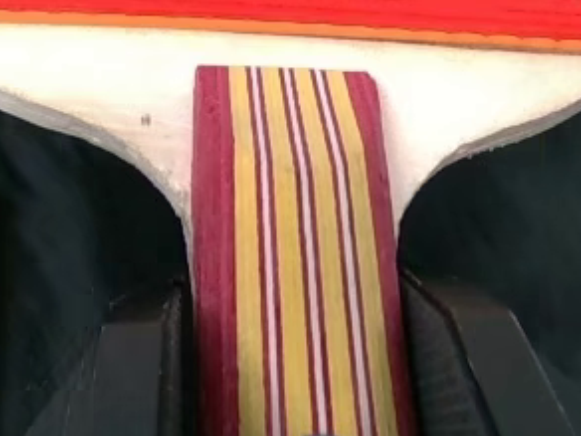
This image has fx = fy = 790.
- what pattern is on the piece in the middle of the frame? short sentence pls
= It has lengthwise stripes in maroon, yellow and white.
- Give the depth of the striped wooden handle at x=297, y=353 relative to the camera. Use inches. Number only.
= 3.2
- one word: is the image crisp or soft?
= Soft
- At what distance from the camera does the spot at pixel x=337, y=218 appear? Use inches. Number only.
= 3.6
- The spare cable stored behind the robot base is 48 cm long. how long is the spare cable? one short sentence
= The spare cable is 48 cm long.
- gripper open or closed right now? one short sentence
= The gripper is open, with its two dark fingers apart.
